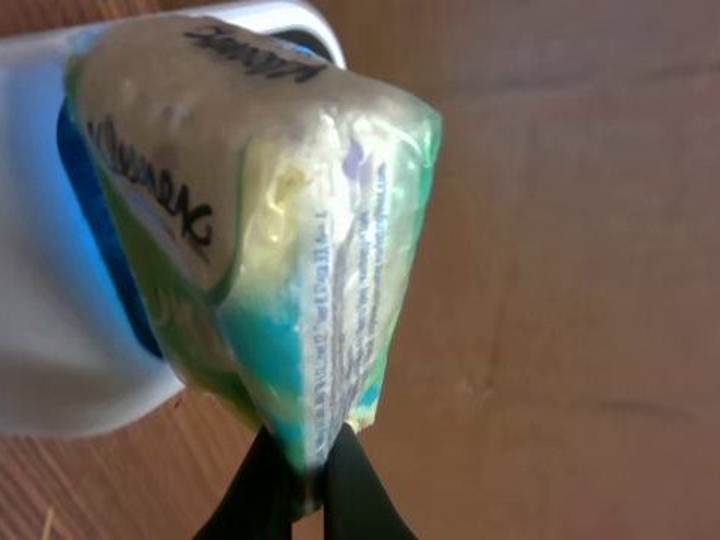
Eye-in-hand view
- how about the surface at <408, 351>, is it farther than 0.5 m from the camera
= nope
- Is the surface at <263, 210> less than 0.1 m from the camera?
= yep
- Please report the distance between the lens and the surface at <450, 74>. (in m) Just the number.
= 0.178
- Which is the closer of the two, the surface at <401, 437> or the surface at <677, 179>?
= surface at <677, 179>
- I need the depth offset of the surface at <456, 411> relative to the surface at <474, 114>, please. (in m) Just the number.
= 0.075
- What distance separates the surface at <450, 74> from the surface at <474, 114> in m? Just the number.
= 0.017
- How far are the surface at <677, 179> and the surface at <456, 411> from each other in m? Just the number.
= 0.145
